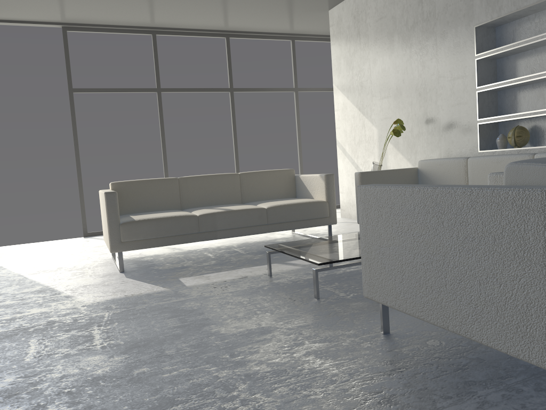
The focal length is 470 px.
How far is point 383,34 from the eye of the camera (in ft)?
15.6

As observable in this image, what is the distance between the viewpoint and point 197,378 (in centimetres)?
158

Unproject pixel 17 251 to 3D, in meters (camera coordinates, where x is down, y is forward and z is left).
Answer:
(0.48, 4.93, 2.66)

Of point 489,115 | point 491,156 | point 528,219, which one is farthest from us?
point 489,115

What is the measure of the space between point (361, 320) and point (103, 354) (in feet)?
3.50

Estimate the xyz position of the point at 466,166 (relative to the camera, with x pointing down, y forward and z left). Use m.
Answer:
(-0.30, 3.63, -1.48)

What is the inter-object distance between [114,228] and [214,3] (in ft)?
9.81

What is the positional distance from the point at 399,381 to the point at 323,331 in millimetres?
513

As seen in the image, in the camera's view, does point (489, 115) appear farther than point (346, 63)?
No

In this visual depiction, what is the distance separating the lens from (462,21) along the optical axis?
12.6 feet

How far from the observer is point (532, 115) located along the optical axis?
10.9ft

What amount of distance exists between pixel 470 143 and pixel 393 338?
8.43 feet

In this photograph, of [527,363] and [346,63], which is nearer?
[527,363]

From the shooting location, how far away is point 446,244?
1397 millimetres

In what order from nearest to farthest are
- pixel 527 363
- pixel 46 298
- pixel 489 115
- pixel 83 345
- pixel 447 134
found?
pixel 527 363 < pixel 83 345 < pixel 46 298 < pixel 489 115 < pixel 447 134

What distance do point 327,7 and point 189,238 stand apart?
348cm

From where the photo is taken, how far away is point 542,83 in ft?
11.4

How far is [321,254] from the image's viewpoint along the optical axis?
8.47 ft

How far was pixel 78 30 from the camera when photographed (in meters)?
5.55

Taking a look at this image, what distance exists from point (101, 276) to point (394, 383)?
8.09 ft

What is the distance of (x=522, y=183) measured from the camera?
1.24 m

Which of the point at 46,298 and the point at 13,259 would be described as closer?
the point at 46,298

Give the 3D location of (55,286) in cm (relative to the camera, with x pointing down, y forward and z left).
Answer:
(54, 314, 145)
